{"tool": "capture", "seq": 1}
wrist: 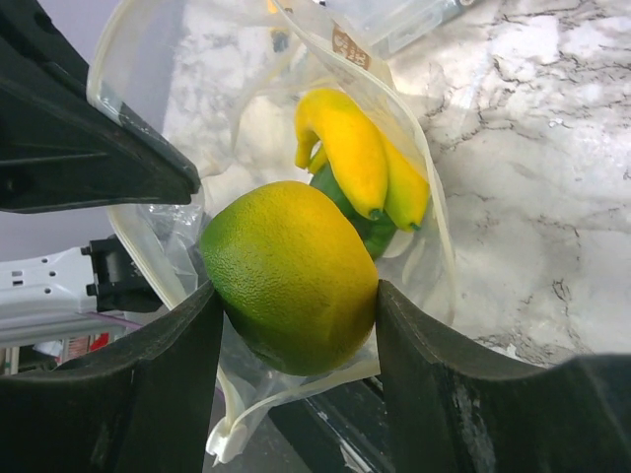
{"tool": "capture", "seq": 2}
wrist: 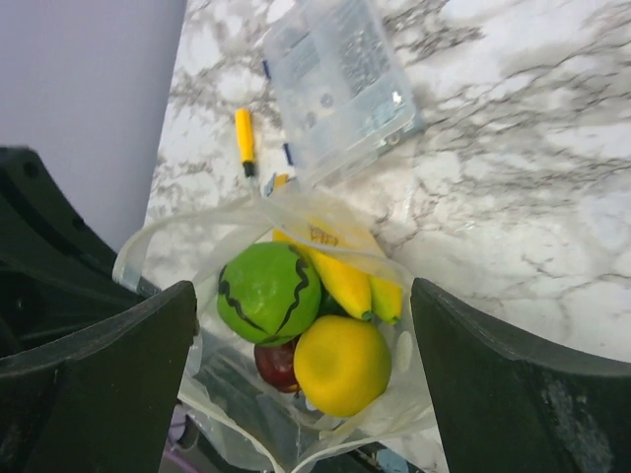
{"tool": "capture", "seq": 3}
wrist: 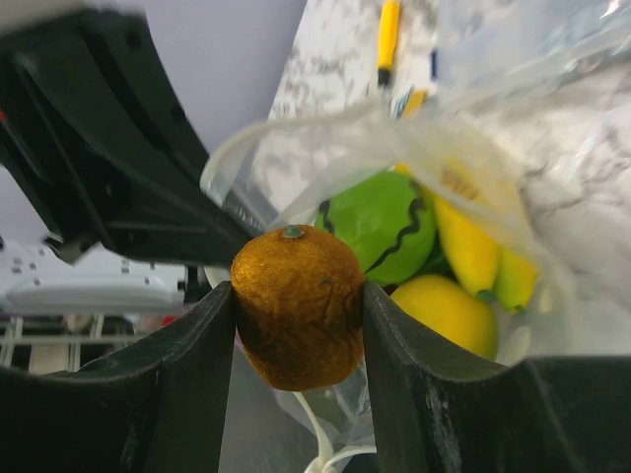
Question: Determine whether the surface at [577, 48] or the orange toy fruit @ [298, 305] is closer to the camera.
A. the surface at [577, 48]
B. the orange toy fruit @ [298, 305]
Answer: B. the orange toy fruit @ [298, 305]

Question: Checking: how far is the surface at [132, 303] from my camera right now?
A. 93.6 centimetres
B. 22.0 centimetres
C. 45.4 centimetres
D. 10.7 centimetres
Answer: C. 45.4 centimetres

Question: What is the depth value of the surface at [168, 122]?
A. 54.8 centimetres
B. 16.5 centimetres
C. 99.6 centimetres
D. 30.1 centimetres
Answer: B. 16.5 centimetres

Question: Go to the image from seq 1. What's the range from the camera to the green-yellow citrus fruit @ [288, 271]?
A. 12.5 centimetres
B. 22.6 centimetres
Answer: A. 12.5 centimetres

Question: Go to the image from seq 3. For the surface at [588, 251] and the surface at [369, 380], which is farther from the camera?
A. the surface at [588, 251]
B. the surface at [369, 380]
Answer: A. the surface at [588, 251]

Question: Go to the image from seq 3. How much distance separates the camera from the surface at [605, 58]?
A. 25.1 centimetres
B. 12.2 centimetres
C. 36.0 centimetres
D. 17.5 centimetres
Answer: A. 25.1 centimetres

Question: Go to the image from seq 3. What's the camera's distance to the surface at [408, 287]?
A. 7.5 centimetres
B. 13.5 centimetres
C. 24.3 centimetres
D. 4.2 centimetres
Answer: C. 24.3 centimetres

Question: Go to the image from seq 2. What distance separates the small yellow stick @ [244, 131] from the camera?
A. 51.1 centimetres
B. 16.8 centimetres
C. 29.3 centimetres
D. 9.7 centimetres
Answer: A. 51.1 centimetres

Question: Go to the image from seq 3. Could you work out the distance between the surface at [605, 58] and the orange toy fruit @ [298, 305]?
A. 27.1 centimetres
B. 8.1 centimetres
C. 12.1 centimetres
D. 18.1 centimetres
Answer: A. 27.1 centimetres

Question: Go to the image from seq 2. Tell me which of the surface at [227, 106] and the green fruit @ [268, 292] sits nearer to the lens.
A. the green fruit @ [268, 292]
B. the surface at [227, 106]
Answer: A. the green fruit @ [268, 292]

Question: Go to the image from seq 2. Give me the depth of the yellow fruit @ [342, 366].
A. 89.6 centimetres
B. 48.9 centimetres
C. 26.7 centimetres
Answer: C. 26.7 centimetres

